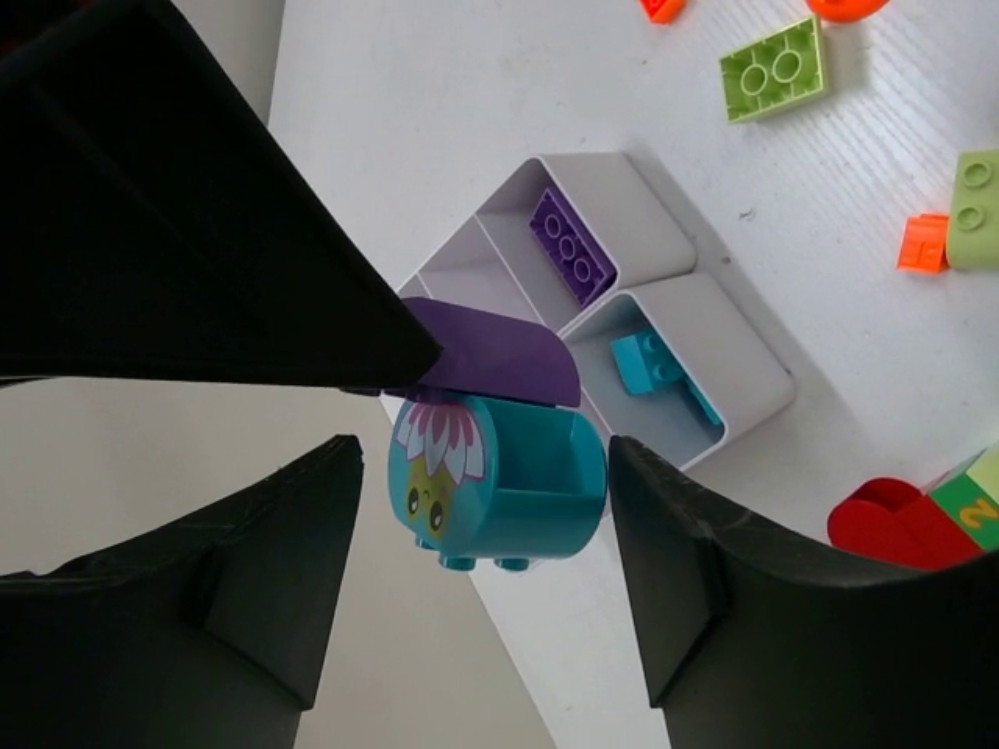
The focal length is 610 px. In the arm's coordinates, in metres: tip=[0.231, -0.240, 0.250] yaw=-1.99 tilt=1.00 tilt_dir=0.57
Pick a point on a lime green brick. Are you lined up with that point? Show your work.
Lime green brick: at (965, 503)
Spot straight below the gripper: (480, 449)
Offset right in the image ≈ 0.055 m
Offset up in the image ≈ -0.075 m
Image right, in the arm's axes = (cos(yaw), sin(yaw)) = (cos(-1.99), sin(-1.99)) = (-0.407, -0.913)
Image up, in the arm's axes = (-sin(yaw), cos(yaw)) = (0.913, -0.407)
Move = offset right * image right + offset up * image up = 0.055 * (-0.407, -0.913) + (-0.075) * (0.913, -0.407) = (-0.091, -0.020) m
New position = tip + move = (0.231, -0.240) + (-0.091, -0.020) = (0.140, -0.260) m
Distance to move = sqrt((-0.091)^2 + (-0.020)^2) = 0.093 m
Lined up (within 0.02 m)? 0.093 >= 0.02, so no
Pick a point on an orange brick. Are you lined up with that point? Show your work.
Orange brick: at (924, 245)
Spot straight below the gripper: (480, 449)
Offset right in the image ≈ 0.011 m
Offset up in the image ≈ 0.024 m
Image right, in the arm's axes = (cos(yaw), sin(yaw)) = (cos(-1.99), sin(-1.99)) = (-0.407, -0.913)
Image up, in the arm's axes = (-sin(yaw), cos(yaw)) = (0.913, -0.407)
Move = offset right * image right + offset up * image up = 0.011 * (-0.407, -0.913) + 0.024 * (0.913, -0.407) = (0.017, -0.020) m
New position = tip + move = (0.231, -0.240) + (0.017, -0.020) = (0.248, -0.260) m
Distance to move = sqrt(0.017^2 + (-0.020)^2) = 0.026 m
Lined up (within 0.02 m)? 0.026 >= 0.02, so no
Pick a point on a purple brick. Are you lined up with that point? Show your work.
Purple brick: at (584, 266)
Spot straight below the gripper: (480, 449)
Offset right in the image ≈ -0.138 m, ignoring height (the point only appears right of the landing spot because of the viewpoint)
Offset up in the image ≈ -0.004 m
Image right, in the arm's axes = (cos(yaw), sin(yaw)) = (cos(-1.99), sin(-1.99)) = (-0.407, -0.913)
Image up, in the arm's axes = (-sin(yaw), cos(yaw)) = (0.913, -0.407)
Move = offset right * image right + offset up * image up = -0.138 * (-0.407, -0.913) + (-0.004) * (0.913, -0.407) = (0.053, 0.128) m
New position = tip + move = (0.231, -0.240) + (0.053, 0.128) = (0.284, -0.112) m
Distance to move = sqrt(0.053^2 + 0.128^2) = 0.139 m
Lined up (within 0.02 m)? 0.139 >= 0.02, so no
